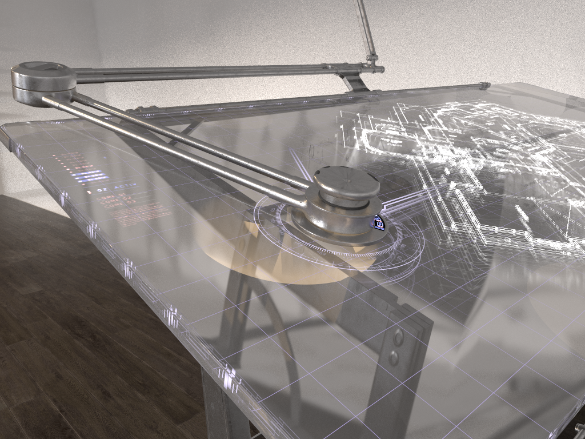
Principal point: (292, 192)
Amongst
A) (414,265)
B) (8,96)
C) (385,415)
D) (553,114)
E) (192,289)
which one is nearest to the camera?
(385,415)

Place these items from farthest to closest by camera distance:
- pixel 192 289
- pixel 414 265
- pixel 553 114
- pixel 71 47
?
pixel 71 47
pixel 553 114
pixel 414 265
pixel 192 289

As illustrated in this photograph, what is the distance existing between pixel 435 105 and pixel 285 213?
969 mm

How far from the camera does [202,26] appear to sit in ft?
17.2

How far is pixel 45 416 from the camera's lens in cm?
159

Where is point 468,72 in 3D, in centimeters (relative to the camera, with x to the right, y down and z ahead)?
(110, -75, 318)

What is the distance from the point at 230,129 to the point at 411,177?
14.9 inches

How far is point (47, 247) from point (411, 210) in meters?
3.52

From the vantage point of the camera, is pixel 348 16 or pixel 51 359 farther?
pixel 348 16

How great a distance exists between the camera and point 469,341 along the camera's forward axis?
0.52m

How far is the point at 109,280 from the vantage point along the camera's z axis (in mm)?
2831

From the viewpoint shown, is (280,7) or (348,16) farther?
(280,7)

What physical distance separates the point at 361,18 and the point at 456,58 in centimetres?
177

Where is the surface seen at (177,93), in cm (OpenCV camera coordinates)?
(-132, -115, 584)

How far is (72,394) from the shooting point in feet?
5.59

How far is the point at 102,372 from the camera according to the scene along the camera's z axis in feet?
5.99

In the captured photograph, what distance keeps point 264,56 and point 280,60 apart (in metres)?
0.23

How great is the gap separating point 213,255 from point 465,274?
0.32m

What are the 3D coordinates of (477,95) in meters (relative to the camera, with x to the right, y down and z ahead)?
(0.66, -0.35, 1.79)

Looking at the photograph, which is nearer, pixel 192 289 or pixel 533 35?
pixel 192 289

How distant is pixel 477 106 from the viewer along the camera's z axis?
1.62 m

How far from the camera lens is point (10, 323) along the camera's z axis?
234cm

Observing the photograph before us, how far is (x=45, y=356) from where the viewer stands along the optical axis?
1.99 metres
